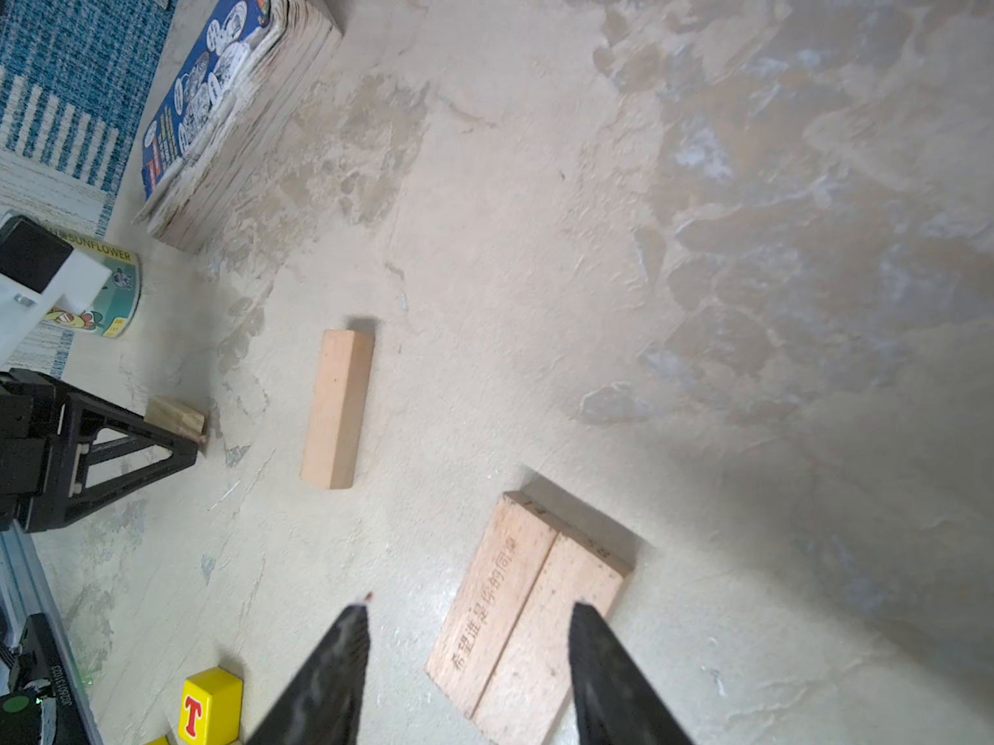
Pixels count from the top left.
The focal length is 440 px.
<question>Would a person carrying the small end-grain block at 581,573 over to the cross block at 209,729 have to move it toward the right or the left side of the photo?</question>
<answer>Left</answer>
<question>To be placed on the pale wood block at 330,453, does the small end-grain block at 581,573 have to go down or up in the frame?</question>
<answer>Up</answer>
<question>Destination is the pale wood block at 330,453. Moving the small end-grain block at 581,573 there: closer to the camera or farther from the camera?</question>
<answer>Farther</answer>
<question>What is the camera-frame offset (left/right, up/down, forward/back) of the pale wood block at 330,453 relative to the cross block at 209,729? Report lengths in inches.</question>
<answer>Right: 2.8 inches, up: 5.6 inches, back: 0.7 inches</answer>
